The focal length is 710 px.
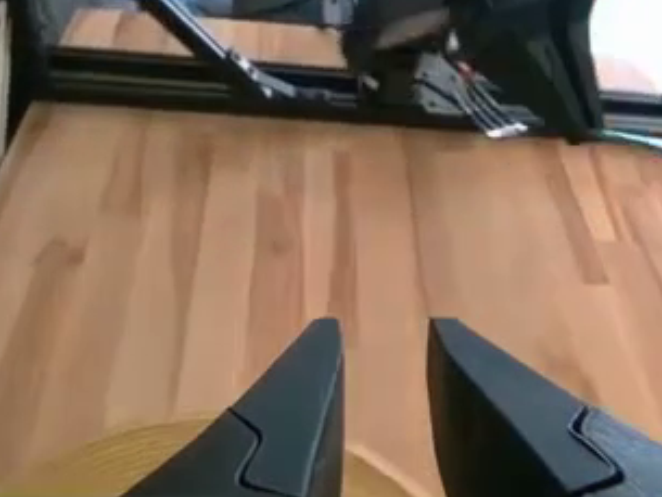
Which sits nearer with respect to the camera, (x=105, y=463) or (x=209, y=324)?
(x=105, y=463)

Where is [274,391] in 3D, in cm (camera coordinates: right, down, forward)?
(-0.6, 1.6, 8.0)

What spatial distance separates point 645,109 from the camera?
0.774 meters

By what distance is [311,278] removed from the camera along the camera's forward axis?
0.577 metres

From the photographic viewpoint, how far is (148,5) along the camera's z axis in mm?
629

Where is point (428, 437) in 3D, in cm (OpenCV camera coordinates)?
(6.7, 13.0, 48.9)

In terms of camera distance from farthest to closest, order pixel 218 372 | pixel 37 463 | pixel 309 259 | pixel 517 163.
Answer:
pixel 517 163, pixel 309 259, pixel 218 372, pixel 37 463

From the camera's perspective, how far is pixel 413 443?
0.484 meters

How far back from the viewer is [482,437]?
0.269 feet

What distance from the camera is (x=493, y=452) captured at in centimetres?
7.9

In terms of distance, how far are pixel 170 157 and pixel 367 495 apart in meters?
0.365

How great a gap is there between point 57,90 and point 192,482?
707mm

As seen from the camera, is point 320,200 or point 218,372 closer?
point 218,372

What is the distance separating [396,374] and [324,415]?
17.94 inches

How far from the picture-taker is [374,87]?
2.383ft

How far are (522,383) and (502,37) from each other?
0.924 ft

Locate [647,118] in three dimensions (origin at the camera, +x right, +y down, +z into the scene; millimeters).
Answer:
(346, -142, 766)

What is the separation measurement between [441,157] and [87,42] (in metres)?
0.404

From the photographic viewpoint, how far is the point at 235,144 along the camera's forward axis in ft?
2.246

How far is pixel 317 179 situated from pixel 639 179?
328 mm

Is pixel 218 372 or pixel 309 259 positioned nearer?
pixel 218 372

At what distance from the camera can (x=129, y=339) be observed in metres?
0.518

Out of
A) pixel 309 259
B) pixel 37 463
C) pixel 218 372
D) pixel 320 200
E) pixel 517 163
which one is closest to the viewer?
pixel 37 463
